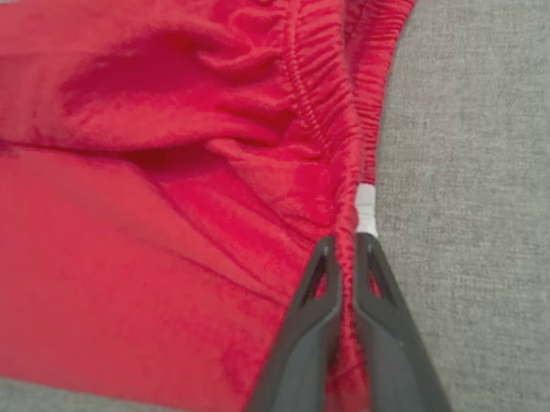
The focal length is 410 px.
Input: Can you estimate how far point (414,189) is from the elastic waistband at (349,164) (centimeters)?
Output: It comes to 2.6 centimeters.
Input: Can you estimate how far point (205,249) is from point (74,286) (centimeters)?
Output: It comes to 4.5 centimeters.
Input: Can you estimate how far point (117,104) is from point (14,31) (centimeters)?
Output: It comes to 3.7 centimeters.
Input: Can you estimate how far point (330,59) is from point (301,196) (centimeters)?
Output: It comes to 4.1 centimeters.
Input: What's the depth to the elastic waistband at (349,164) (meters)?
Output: The elastic waistband at (349,164) sits about 0.111 meters away.
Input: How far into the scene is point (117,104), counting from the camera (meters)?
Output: Roughly 0.131 meters.
